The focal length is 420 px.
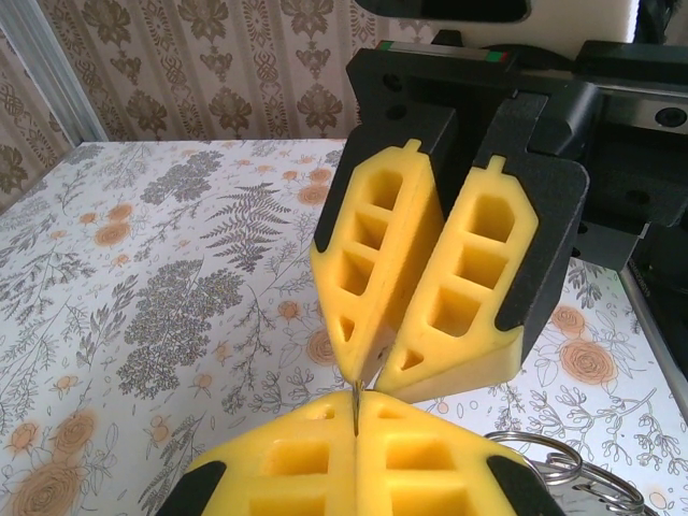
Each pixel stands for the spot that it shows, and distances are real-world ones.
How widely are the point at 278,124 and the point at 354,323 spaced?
1.974 ft

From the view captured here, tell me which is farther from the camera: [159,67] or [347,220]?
[159,67]

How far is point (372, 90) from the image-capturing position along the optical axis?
0.417 feet

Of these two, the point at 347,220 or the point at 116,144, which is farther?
the point at 116,144

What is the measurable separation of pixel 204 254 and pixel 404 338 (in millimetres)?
383

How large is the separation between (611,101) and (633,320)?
0.315 meters

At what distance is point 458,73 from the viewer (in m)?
0.109

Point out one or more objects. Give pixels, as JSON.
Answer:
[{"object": "keyring", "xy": [354, 406]}]

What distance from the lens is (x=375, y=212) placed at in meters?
0.111

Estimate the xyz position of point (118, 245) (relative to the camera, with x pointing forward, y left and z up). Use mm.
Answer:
(466, 256, 15)

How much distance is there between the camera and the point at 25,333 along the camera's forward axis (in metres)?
0.385

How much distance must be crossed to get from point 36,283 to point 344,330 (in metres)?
0.457

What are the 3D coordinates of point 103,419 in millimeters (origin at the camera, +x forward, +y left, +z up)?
(318, 187, -124)

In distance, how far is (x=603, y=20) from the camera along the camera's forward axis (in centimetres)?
9.5

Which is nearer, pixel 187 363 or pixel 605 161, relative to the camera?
pixel 605 161

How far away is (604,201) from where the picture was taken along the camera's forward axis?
0.393 feet

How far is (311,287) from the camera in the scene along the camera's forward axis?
40.0 cm

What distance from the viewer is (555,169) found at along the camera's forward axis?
3.55 inches
